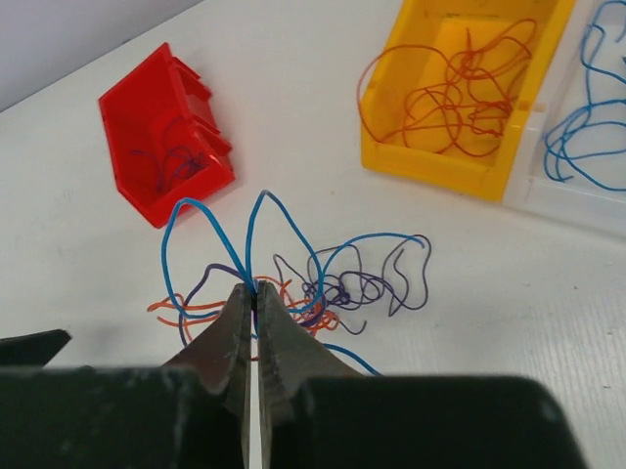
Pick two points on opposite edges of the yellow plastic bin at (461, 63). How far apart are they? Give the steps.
Real span ≈ 11.9 cm
Opposite edges: (384, 51), (530, 106)
Apparent span = √((530 − 384)² + (106 − 51)²) = 156 px
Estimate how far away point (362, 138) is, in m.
0.368
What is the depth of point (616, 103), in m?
0.322
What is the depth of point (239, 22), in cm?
54.7
